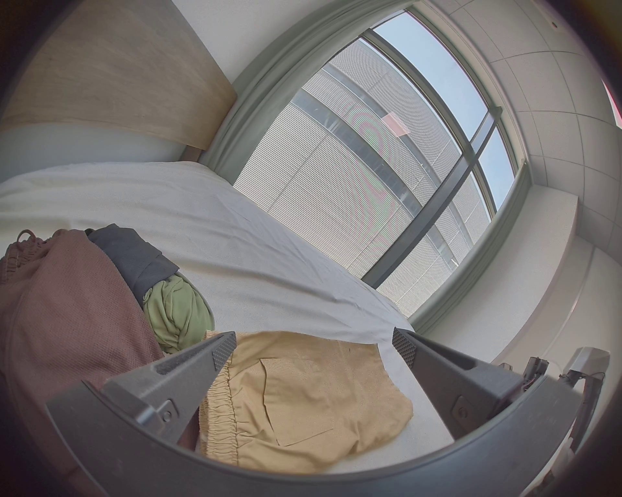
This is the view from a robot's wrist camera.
(1) What's the camera's distance to the point at 292,329? [mm] Number only.
Solution: 352
(2) What's the camera's distance to the point at 409,167? [mm] Number only.
Solution: 1173
(3) What's the camera's distance to the point at 422,284? [mm] Number only.
Solution: 1507
(4) What's the camera's distance to the point at 373,250? [mm] Number only.
Solution: 1416
(5) What's the camera's distance to the point at 293,382? [mm] Number only.
Solution: 204
(6) What's the camera's distance to the point at 173,204? [mm] Number only.
Solution: 383
(7) Estimate the distance that separates the point at 173,204 and the point at 293,382. [mm] Number only.
Solution: 516
(8) Is the point at 316,246 in excess of 1000 mm from the lens? True or false?
Solution: true
